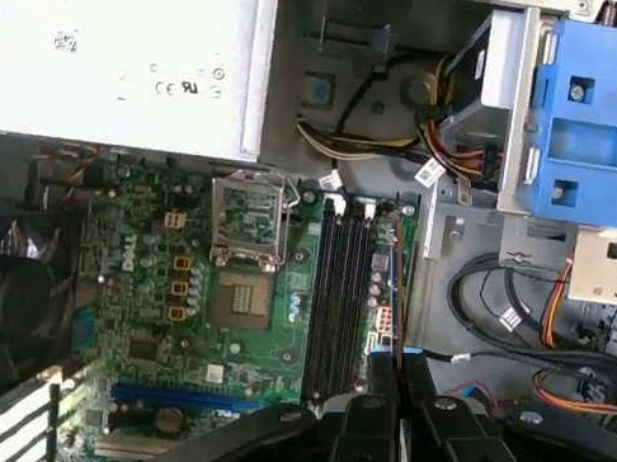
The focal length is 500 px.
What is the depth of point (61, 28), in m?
0.208
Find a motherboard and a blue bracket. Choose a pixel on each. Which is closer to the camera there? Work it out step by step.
Motherboard: at (244, 286), depth ~ 36.1 cm
Blue bracket: at (588, 93), depth ~ 21.0 cm
Depths: 21.0 < 36.1
Answer: blue bracket
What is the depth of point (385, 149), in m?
0.356
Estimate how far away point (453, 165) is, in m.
0.331
